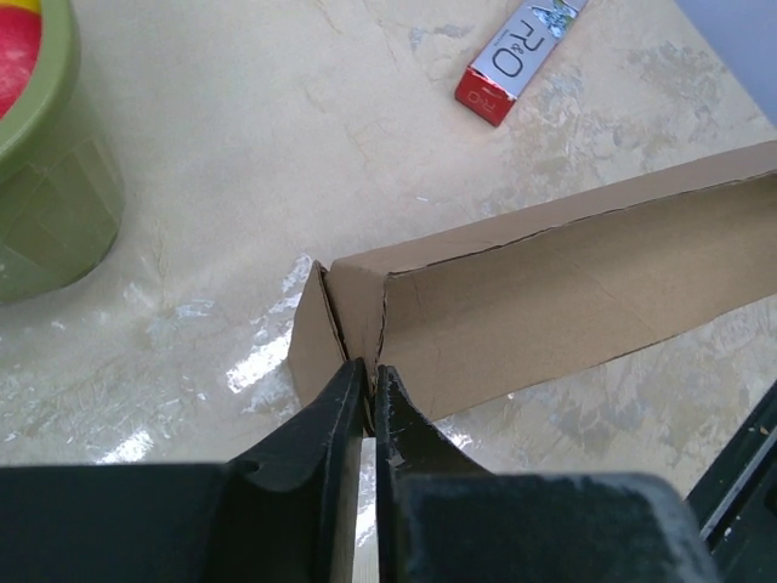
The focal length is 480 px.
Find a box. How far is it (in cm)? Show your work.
Pixel: (503, 69)
Edges: (498, 32), (541, 64)
Span in the image = sqrt((541 - 498)^2 + (64 - 32)^2) = 54 px
Physical span ≈ 4.5 cm
Distance = focal length * physical span / span in the image = 480 * 4.5 / 54 = 40.0 cm
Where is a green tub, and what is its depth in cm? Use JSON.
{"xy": [61, 182], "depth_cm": 20.6}
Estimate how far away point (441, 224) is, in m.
0.383
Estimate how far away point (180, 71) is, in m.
0.356
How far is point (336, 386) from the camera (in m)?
0.120
